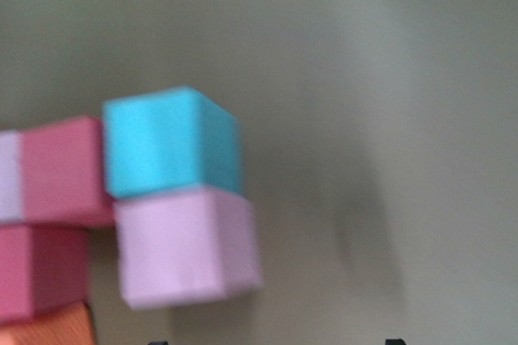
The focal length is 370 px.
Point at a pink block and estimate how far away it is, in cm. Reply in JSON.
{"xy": [188, 243], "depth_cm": 20.6}
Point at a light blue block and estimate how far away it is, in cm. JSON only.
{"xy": [171, 140], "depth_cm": 21.5}
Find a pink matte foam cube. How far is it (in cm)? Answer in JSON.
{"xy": [61, 153], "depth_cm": 23.1}
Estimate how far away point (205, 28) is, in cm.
28.4
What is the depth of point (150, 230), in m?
0.21
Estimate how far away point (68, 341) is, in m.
0.26
